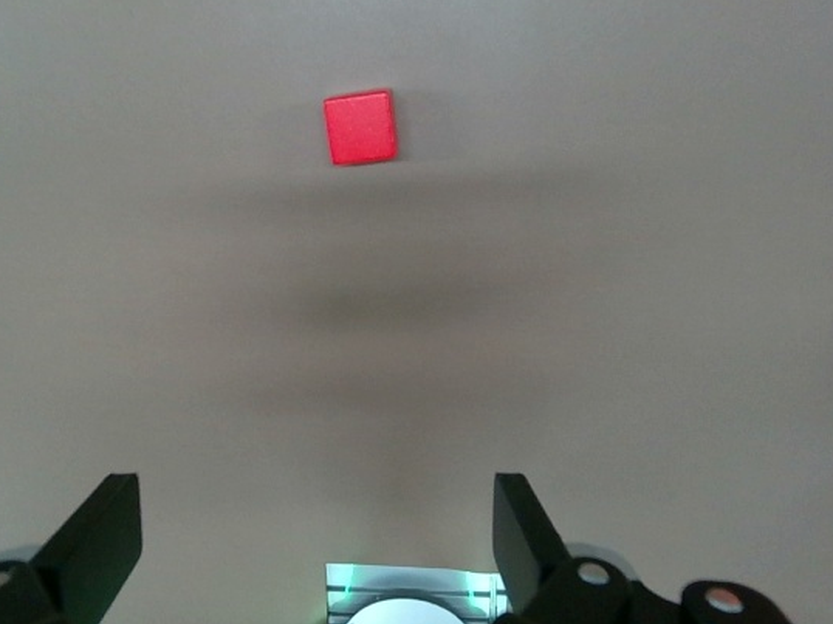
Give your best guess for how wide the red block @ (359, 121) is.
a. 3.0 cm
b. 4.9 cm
b

